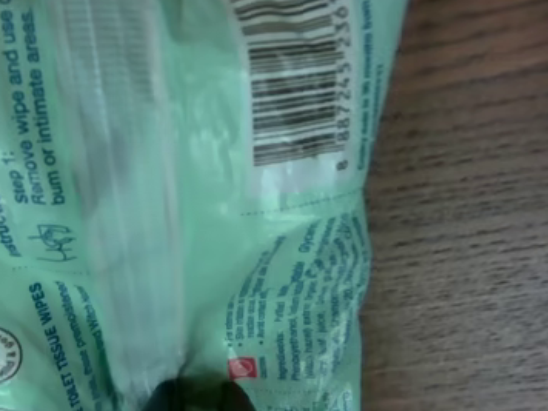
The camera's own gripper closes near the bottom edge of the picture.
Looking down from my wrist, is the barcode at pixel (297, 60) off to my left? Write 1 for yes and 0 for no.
0

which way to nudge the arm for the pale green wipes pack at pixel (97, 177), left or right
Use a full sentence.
Horizontally, the pale green wipes pack at pixel (97, 177) is offset from the gripper to the left.

